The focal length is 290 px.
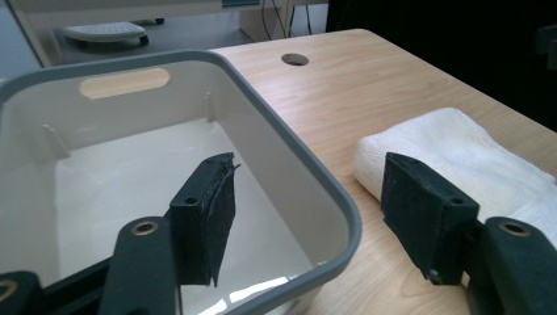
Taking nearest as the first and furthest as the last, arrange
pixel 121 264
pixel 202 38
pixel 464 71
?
pixel 121 264
pixel 464 71
pixel 202 38

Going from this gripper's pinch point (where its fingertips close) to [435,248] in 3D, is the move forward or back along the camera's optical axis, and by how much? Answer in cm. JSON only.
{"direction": "back", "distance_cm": 4.0}

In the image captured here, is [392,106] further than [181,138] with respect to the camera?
Yes

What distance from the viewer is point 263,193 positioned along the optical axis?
28.0cm

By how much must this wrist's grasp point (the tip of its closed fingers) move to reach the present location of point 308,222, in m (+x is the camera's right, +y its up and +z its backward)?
(0.013, -0.044, -0.109)

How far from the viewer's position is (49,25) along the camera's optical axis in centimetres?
108.5

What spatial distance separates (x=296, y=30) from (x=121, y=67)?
1.67 metres

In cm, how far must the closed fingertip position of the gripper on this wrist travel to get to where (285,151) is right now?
11.3

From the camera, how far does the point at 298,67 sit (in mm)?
485

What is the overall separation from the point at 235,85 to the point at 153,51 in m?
1.61

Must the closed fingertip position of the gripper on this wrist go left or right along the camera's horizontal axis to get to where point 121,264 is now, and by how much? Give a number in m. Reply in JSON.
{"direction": "left", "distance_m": 0.041}

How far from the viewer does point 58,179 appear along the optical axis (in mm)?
268

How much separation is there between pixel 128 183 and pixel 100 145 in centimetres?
6.8

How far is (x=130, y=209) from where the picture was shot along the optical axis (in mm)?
254

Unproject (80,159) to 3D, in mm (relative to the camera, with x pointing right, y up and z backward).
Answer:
(-201, -3, -289)

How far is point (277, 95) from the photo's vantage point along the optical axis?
0.42 metres

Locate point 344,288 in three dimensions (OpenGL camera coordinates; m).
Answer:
(0.054, -0.104, -0.224)

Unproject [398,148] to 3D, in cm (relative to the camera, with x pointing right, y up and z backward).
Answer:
(11.4, 0.7, -26.5)

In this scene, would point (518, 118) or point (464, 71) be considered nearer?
point (518, 118)

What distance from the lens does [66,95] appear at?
0.868 ft

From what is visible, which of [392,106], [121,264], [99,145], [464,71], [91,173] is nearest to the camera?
[121,264]

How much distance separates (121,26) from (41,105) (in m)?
1.69

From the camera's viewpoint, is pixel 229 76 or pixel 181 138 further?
pixel 181 138

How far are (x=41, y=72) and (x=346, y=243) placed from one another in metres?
0.29

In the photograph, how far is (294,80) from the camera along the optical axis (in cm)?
44.9

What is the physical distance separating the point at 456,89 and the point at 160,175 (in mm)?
484

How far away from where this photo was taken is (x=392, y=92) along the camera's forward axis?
1.486ft
